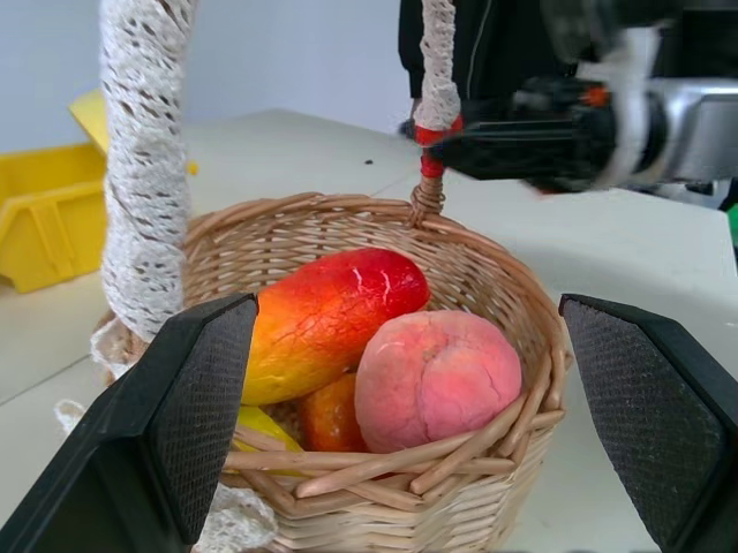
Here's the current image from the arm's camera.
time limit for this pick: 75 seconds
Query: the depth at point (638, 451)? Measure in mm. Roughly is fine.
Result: 75 mm
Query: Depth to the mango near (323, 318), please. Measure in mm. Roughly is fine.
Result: 206 mm
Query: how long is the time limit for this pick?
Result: the time limit is 75 seconds.
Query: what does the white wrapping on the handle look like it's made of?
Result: it looks like lacy crocheted or knitted fabric.
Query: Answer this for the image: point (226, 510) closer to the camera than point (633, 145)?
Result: Yes
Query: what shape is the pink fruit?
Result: it's roundish, with a crease running down it.
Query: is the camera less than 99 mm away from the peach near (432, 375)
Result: No
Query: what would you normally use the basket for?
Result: holding or carrying things
